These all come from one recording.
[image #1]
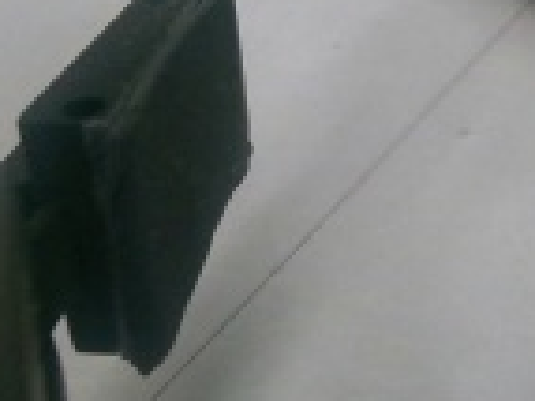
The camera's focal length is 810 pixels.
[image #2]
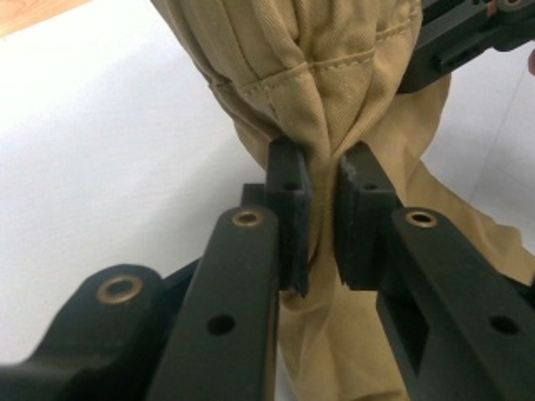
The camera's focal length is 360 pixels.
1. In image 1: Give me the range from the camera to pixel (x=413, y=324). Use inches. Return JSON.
{"value_in": 5.5}
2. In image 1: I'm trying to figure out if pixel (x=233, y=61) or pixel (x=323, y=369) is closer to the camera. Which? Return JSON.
{"value": "pixel (x=233, y=61)"}
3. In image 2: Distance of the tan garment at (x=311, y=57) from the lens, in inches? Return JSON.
{"value_in": 3.5}
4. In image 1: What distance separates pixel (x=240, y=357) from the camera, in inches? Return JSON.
{"value_in": 5.3}
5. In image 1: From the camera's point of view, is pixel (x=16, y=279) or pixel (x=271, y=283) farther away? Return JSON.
{"value": "pixel (x=271, y=283)"}
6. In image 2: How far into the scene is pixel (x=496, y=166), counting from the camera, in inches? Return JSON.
{"value_in": 9.9}
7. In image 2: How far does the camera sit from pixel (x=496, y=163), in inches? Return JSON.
{"value_in": 9.9}
